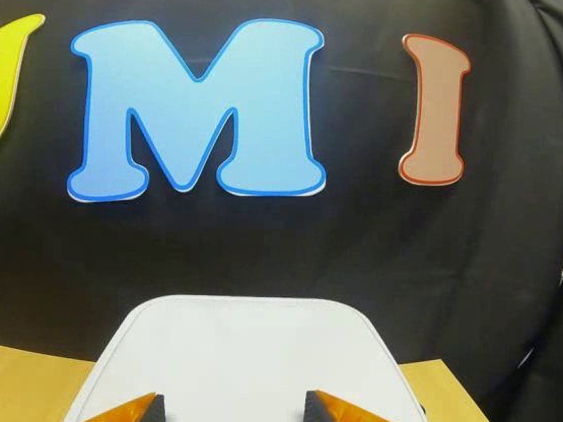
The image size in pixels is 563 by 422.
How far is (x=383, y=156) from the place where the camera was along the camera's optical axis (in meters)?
0.47

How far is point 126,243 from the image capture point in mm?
420

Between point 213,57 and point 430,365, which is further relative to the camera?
point 430,365

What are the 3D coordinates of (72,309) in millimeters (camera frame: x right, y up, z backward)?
(-347, -178, -436)

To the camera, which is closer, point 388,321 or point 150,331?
point 150,331

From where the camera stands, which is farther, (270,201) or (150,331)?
(270,201)

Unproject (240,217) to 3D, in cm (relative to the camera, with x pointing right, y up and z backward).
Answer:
(-5.5, -1.0, -43.8)

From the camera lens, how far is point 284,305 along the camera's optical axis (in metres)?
0.28

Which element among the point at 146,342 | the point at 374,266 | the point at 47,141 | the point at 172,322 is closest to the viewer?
the point at 146,342

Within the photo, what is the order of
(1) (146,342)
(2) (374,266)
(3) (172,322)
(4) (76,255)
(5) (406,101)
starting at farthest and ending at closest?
1. (2) (374,266)
2. (5) (406,101)
3. (4) (76,255)
4. (3) (172,322)
5. (1) (146,342)

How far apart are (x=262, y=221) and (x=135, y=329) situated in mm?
262

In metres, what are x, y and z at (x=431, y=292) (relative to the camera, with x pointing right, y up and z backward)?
(0.289, -0.160, -0.550)

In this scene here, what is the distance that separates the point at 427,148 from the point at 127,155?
441 mm

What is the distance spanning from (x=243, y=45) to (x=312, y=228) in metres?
0.31

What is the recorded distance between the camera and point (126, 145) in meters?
0.38

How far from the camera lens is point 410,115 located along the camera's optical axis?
1.514 ft

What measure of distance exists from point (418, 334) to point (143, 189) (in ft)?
1.90

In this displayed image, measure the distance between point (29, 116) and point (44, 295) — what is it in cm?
33.8

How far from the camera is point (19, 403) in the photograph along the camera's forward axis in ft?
1.03

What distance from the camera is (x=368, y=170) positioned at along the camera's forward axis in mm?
466

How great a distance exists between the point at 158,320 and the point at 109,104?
321 millimetres

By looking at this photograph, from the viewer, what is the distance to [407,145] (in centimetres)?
47.1

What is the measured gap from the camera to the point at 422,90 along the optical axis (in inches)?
17.97
